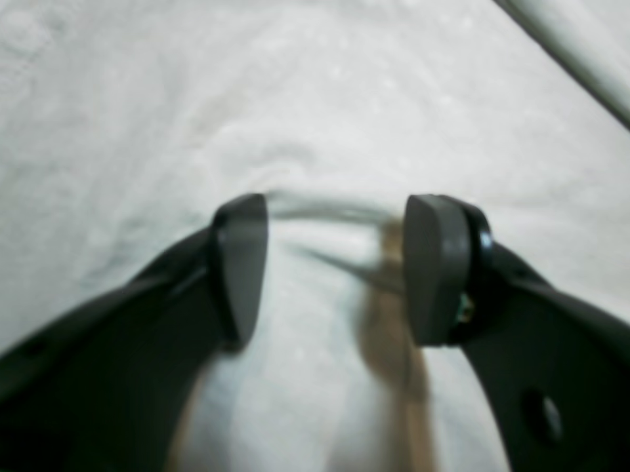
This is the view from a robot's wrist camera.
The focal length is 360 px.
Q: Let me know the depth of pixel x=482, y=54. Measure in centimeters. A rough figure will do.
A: 14 cm
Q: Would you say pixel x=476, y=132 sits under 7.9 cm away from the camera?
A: no
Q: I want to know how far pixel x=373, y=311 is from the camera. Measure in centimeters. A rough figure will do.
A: 13 cm
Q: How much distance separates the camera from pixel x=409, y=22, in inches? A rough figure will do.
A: 6 in
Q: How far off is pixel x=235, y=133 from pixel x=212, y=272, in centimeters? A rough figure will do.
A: 6 cm
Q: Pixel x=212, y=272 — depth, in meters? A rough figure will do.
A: 0.09 m
